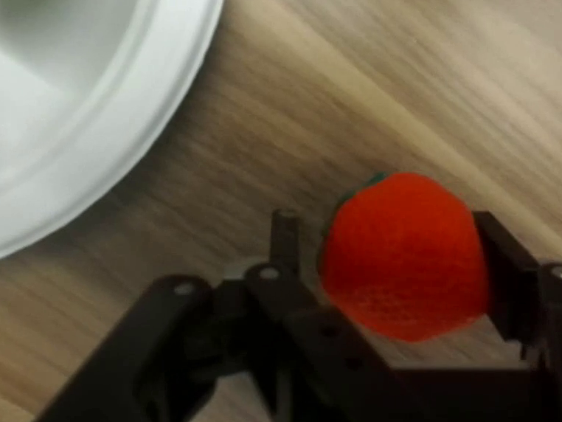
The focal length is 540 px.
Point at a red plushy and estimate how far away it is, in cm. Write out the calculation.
Pixel: (404, 262)
Edge pixels: (371, 184), (432, 338)
Size in the image = √((432 - 371)² + (338 - 184)²) = 166 px
Physical size ≈ 4.4 cm
Depth = focal length × physical size / size in the image = 540 × 4.4 / 166 = 14.3 cm
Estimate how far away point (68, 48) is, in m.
0.157
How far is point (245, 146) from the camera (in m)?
0.168
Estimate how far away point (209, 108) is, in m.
0.165
